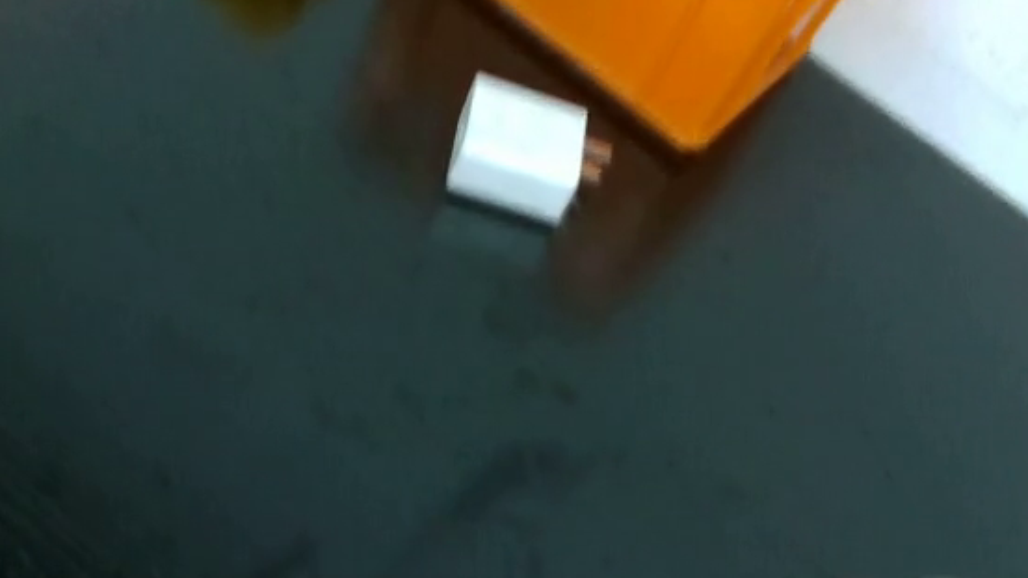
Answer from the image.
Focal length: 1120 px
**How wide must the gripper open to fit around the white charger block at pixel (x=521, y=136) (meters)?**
0.054 m

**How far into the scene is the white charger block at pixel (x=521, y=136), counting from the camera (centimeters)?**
47.9 cm

